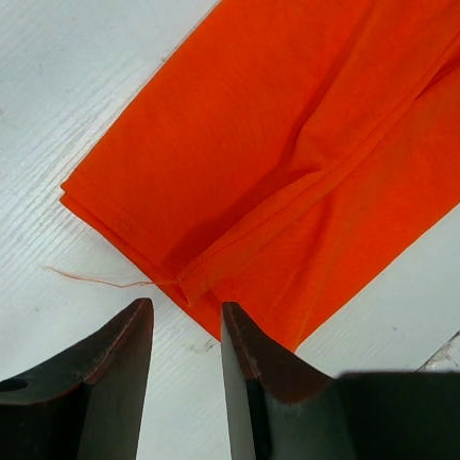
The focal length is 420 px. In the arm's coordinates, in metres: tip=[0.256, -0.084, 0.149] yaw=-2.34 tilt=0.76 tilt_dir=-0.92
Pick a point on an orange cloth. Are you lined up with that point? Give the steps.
Orange cloth: pixel (308, 133)
Spot straight below the gripper: (166, 261)
Error right in the image ≈ 0.089 m
Error up in the image ≈ 0.082 m
Image right, in the arm's axes = (cos(yaw), sin(yaw)) = (cos(-2.34), sin(-2.34)) = (-0.696, -0.718)
Image up, in the arm's axes = (-sin(yaw), cos(yaw)) = (0.718, -0.696)
Move = error right × image right + error up × image up = 0.089 × (-0.696, -0.718) + 0.082 × (0.718, -0.696) = (-0.003, -0.121) m
New position = tip + move = (0.256, -0.084) + (-0.003, -0.121) = (0.253, -0.205) m
Length of the move = √((-0.003)² + (-0.121)²) = 0.121 m
Lined up (within 0.02 m)? 0.121 ≥ 0.02, so no
